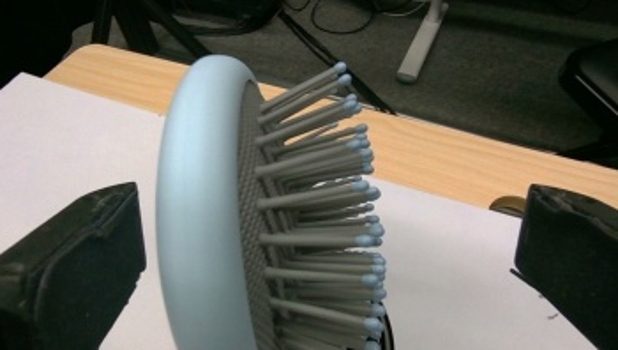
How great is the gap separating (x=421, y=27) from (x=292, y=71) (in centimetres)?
53.3

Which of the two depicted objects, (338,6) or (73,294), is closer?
(73,294)

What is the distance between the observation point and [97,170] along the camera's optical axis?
344 millimetres

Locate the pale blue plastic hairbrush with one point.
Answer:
[223, 225]

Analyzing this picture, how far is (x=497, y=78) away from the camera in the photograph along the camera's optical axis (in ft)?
4.427

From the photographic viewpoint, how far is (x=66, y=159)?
1.153ft

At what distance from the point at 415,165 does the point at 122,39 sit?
161.9 cm

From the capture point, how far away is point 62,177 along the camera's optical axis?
0.339 meters

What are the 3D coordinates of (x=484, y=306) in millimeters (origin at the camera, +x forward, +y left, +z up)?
(263, -118, -89)

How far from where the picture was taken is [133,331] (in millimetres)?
259

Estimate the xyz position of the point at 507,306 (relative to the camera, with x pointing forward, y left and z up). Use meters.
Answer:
(0.263, -0.133, -0.088)

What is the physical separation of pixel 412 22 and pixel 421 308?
4.993ft

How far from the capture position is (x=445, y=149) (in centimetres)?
37.2

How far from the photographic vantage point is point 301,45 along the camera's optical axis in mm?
1516

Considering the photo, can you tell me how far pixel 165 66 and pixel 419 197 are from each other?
0.341 metres

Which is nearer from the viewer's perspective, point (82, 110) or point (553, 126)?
point (82, 110)

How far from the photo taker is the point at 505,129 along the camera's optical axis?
1214 mm

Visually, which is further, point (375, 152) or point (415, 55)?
point (415, 55)
